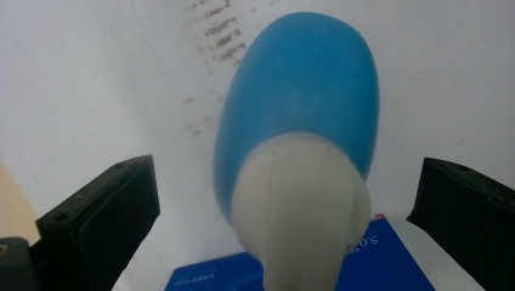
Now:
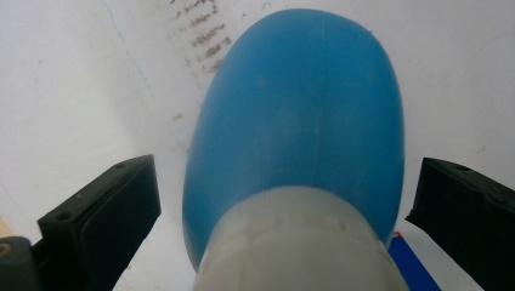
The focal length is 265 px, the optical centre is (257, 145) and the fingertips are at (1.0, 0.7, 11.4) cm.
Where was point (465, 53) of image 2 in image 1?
[449, 54]
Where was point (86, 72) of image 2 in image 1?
[106, 54]
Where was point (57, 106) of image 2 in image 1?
[77, 85]
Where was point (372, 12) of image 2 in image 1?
[368, 15]
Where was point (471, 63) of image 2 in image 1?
[454, 63]
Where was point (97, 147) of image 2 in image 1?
[113, 126]
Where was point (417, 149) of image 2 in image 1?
[402, 139]
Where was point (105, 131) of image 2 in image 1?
[121, 111]
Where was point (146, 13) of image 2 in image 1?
[165, 3]
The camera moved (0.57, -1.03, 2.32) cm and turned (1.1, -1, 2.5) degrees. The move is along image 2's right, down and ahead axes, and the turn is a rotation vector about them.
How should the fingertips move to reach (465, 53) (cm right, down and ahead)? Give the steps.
Same point in image 1: (449, 54)
Lens distortion: small, but the parallax is too slight for a reliable depth
Depth ~ 19.8 cm
Right of the camera ~ 15.8 cm
Down from the camera ~ -7.0 cm
From the fingertips = (right, down, depth) - fingertips = (15.8, -7.0, 19.8) - (1.0, 0.7, 11.4) = (14.8, -7.7, 8.4) cm
Between the fingers? no
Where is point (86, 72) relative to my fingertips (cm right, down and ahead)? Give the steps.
Same point in image 1: (106, 54)
Lens distortion: small
Without the rotation = (106, 54) rotated by (-1.1, 1, -2.5) degrees = (109, 67)
Disparity in x = 109 - 86 = 23 px
Pixels from centre = 109 - 257 = -148 px
Depth = (focal length * move right - pixels from centre * move ahead) / disparity = (265 * 0.57 - (-148) * 2.32) / 23 = (151.05 - (-343.36)) / 23 = 494.41 / 23 = 21.5 cm
Right of the camera ~ -14.0 cm
Down from the camera ~ -6.1 cm
From the fingertips = (right, down, depth) - fingertips = (-14.0, -6.1, 21.5) - (1.0, 0.7, 11.4) = (-15.0, -6.8, 10.1) cm
Between the fingers? no
